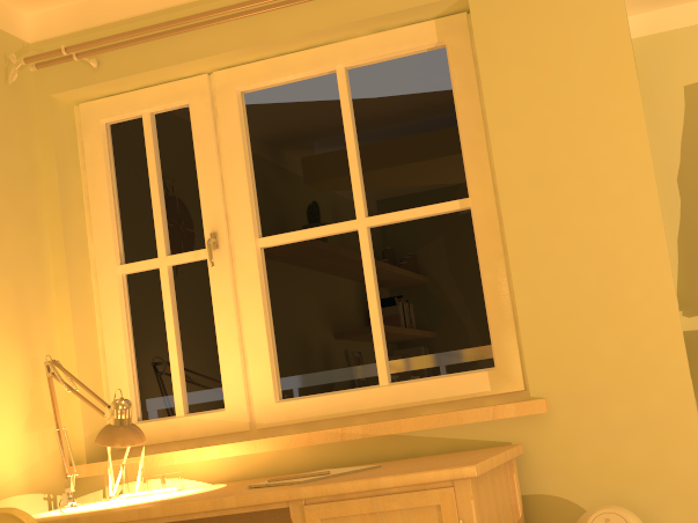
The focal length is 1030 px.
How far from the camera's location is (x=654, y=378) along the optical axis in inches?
113

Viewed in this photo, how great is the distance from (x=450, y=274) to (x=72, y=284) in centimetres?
129

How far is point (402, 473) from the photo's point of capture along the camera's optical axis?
238cm

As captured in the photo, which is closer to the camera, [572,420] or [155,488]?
[572,420]

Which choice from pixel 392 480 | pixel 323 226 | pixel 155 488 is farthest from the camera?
pixel 323 226

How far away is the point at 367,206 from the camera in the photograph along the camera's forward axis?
3.37m

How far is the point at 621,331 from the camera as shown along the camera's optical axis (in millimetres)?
2918

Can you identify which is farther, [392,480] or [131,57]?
[131,57]

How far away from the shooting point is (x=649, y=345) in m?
2.89

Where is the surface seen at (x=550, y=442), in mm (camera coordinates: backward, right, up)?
(-2953, 587, -528)

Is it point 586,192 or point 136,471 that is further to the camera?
point 136,471

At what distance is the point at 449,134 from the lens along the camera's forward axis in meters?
3.30

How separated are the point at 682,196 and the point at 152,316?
2230 mm

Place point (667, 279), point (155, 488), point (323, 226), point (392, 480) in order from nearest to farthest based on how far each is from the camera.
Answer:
point (392, 480) → point (667, 279) → point (155, 488) → point (323, 226)

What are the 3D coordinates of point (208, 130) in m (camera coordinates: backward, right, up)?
(-3.55, -0.48, 0.45)

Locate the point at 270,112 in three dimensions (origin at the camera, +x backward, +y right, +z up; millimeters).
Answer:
(-3515, -265, 504)

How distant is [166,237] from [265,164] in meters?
0.44

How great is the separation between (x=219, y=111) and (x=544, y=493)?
1.67 meters

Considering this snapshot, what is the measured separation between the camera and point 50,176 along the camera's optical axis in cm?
358

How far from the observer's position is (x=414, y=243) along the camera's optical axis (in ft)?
10.8

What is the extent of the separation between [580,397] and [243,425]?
1127mm

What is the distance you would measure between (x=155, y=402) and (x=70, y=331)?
0.37 m

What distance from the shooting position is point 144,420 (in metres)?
3.55
